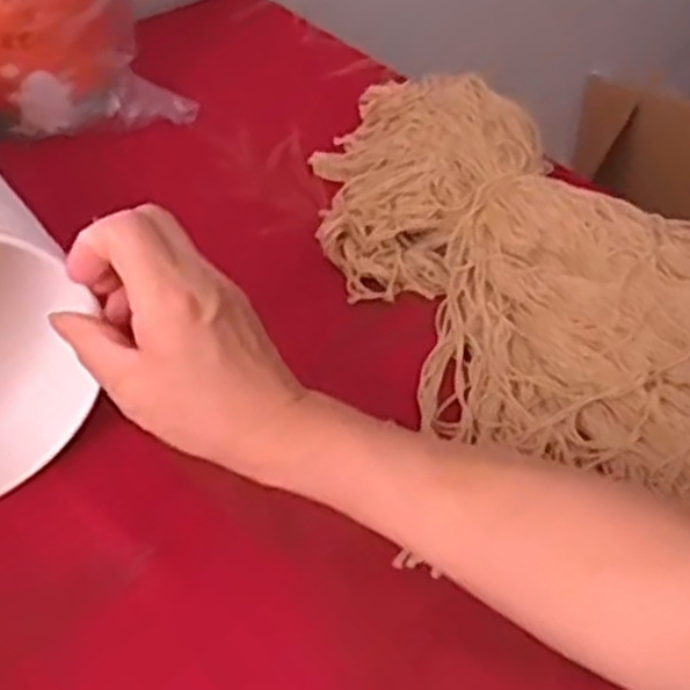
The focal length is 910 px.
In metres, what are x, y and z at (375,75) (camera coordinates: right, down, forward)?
(0.029, -0.237, 0.813)

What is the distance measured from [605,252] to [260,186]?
27.8cm

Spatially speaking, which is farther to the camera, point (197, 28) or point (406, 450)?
point (197, 28)

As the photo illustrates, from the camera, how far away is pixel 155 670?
424 millimetres

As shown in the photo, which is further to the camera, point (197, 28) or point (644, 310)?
point (197, 28)

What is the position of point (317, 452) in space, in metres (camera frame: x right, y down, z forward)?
(-0.010, 0.046, 0.395)

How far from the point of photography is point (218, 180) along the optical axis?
719 mm

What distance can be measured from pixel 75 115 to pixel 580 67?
631 mm

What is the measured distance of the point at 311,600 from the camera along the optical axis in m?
0.44

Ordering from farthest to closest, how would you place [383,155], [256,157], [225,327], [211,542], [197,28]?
1. [197,28]
2. [256,157]
3. [383,155]
4. [211,542]
5. [225,327]

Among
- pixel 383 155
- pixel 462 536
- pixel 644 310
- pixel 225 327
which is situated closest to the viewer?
pixel 462 536

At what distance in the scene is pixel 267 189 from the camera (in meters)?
0.70

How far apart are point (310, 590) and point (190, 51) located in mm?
590

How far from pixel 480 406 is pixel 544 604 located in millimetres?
172

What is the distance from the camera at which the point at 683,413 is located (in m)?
0.48

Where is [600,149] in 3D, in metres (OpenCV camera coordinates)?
(0.338, -0.260, 1.177)

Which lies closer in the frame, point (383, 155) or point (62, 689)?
point (62, 689)

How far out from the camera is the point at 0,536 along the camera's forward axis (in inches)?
18.46

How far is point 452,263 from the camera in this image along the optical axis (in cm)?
58.2

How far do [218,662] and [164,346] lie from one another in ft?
0.48

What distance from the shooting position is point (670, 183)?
121.4 cm

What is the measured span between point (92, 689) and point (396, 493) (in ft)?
0.54

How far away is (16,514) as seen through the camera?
0.48m
